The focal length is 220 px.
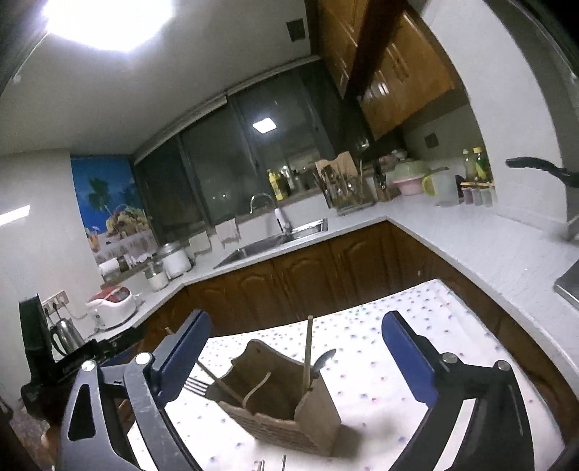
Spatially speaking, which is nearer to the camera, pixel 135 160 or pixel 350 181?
pixel 350 181

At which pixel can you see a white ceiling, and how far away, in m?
(180, 90), 1.338 m

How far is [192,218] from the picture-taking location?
2086 mm

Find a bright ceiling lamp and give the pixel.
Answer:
(108,18)

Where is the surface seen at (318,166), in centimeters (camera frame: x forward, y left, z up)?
(157.8, -18.0, 61.1)

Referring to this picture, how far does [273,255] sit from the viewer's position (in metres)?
1.286

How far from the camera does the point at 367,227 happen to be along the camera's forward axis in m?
1.180

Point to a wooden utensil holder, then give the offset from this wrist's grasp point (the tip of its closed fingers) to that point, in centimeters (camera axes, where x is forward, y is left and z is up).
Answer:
(285,409), offset (11.8, 1.3, -18.3)

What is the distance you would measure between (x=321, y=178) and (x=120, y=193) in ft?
6.476

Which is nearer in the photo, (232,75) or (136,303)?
(136,303)

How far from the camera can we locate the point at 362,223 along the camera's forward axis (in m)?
1.177

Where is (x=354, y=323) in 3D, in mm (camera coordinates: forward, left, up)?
(488, -141, -175)

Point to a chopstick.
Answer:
[308, 353]

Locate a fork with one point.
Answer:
[197,386]

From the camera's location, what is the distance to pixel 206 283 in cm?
141.8

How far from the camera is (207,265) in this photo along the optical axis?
1689 millimetres

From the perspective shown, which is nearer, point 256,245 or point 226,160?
point 256,245

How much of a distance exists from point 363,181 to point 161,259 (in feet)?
5.642

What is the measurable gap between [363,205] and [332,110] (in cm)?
91.3

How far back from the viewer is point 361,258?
1.233 m

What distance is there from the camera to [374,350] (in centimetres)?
38.1

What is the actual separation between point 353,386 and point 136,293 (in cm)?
186.1
